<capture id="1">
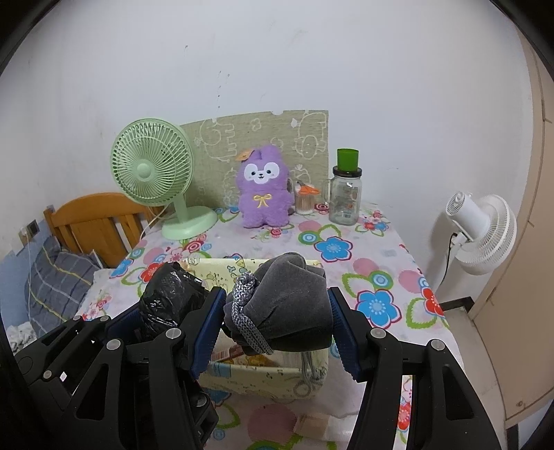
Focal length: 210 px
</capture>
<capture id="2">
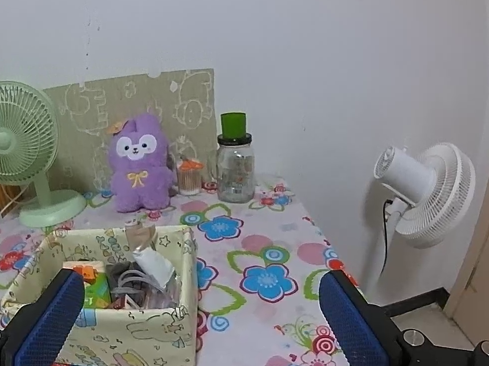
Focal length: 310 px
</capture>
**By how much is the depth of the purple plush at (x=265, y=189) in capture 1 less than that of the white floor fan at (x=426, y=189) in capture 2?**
97 mm

